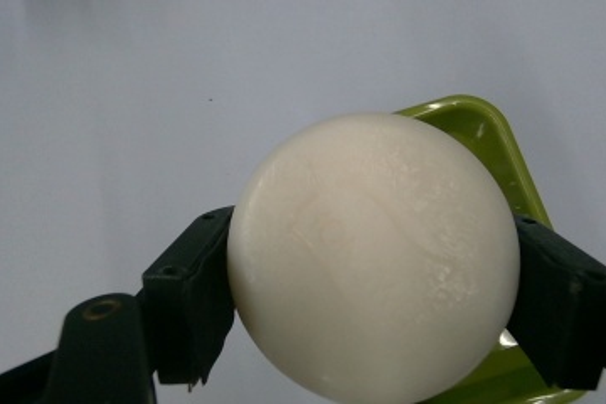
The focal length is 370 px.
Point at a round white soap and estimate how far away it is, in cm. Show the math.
Pixel: (374, 253)
Edges: (229, 258), (517, 258)
Size in pixels = 517 - 229 = 288 px
Actual size ≈ 6.0 cm
Distance = focal length · actual size / size in pixels = 370 · 6.0 / 288 = 7.7 cm
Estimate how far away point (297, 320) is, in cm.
7.3
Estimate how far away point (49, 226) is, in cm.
19.8
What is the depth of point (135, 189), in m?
0.199
